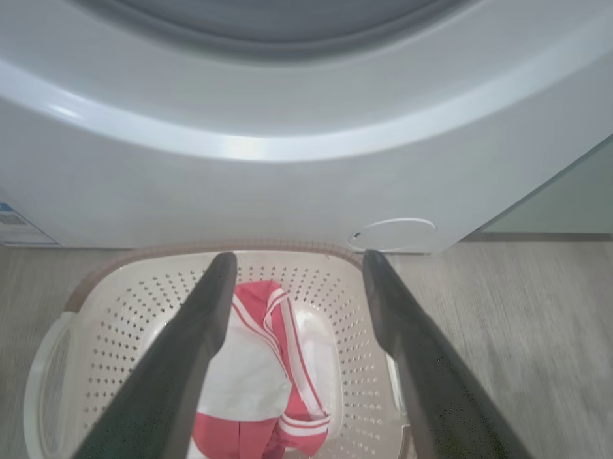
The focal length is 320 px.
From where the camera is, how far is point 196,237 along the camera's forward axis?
407 mm

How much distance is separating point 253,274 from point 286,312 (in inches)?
3.09

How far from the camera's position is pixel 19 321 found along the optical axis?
1.350 ft

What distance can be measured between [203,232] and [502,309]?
493 millimetres

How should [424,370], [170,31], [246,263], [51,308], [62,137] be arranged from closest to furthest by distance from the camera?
[424,370], [170,31], [62,137], [246,263], [51,308]

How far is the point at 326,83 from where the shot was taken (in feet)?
0.78

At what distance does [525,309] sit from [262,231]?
1.544ft

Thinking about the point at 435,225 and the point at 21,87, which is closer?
the point at 21,87

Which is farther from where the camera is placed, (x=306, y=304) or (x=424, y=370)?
(x=306, y=304)

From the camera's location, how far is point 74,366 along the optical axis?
0.29m

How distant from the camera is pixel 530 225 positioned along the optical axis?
0.47 m

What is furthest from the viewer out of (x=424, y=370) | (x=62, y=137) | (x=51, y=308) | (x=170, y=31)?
(x=51, y=308)

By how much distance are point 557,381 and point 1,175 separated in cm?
75.9

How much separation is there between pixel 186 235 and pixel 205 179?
0.13 metres

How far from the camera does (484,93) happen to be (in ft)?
0.77

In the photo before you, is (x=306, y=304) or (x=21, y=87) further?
(x=306, y=304)

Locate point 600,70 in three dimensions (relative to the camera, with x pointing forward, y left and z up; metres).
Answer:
(0.210, -0.199, 0.109)

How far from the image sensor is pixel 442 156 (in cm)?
28.7

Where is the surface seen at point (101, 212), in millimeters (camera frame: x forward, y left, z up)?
(344, 220, 19)

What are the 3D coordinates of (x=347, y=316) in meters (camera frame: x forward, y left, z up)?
(0.386, -0.050, -0.106)

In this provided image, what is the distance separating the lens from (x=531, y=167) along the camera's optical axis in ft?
1.02

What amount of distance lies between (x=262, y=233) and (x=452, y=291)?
0.34 meters

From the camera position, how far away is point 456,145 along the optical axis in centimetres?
27.4
